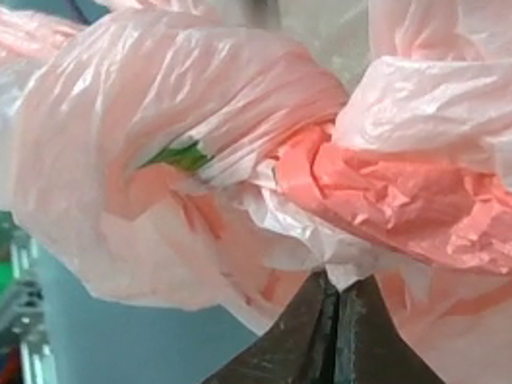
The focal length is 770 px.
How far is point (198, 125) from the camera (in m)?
0.116
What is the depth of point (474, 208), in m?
0.099
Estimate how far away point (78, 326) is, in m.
0.700
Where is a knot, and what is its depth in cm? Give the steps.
Location: (414, 202)
Opposite edges: (447, 267), (476, 171)
Apparent size = √((476 − 447)² + (267 − 171)²) = 100 px
Physical size ≈ 1.3 cm
Depth = focal length × physical size ÷ apparent size = 770 × 1.3 ÷ 100 = 10.0 cm
